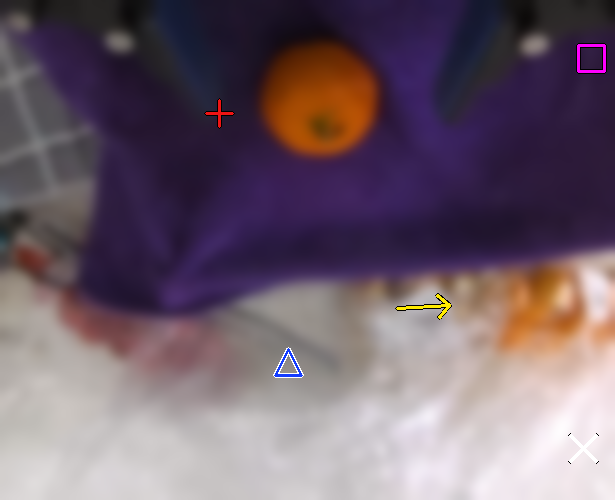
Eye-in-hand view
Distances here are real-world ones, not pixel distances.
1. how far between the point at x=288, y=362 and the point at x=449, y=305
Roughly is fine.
Looks like 10 centimeters.
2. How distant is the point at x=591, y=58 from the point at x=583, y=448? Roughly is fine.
26 centimeters
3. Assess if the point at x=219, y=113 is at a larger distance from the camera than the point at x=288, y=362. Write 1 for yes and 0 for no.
0
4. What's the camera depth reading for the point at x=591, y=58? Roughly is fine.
Its depth is about 13 centimeters.
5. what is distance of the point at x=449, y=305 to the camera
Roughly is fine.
The depth is 21 centimeters.
